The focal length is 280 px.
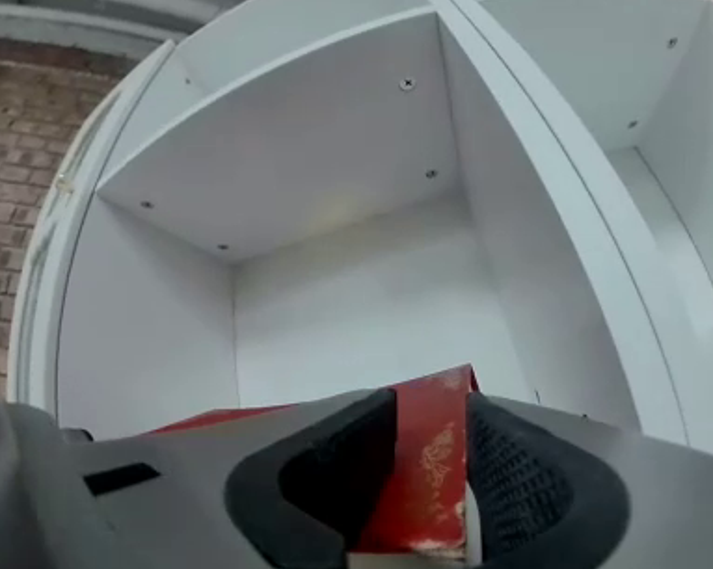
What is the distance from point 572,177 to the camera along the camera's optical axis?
81 mm

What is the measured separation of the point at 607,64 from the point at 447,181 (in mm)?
238

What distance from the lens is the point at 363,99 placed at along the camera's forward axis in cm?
22.7

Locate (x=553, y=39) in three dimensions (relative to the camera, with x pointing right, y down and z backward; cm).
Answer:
(16.3, -21.7, -15.2)

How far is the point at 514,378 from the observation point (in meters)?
0.279

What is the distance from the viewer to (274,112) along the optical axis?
0.772ft

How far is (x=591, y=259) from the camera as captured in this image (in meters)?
0.073

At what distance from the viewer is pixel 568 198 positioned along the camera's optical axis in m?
0.080

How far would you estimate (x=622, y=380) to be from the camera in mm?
63

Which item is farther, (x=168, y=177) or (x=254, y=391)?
(x=254, y=391)

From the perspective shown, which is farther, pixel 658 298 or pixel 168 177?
pixel 168 177

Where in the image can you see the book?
[429,473]

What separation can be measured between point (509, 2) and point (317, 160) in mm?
240

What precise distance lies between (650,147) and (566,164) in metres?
0.396

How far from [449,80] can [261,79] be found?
0.158 meters

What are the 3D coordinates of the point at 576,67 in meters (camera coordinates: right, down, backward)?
(0.206, -0.215, -0.172)

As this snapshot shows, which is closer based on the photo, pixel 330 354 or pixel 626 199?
pixel 626 199

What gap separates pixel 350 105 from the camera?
0.233 metres
